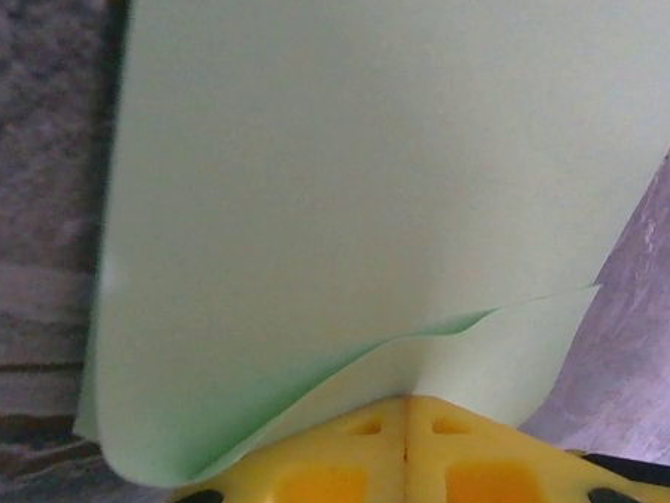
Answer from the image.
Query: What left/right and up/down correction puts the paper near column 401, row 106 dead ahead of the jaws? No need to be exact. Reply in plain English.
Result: 0mm to the left and 56mm up to line up with the paper near column 401, row 106.
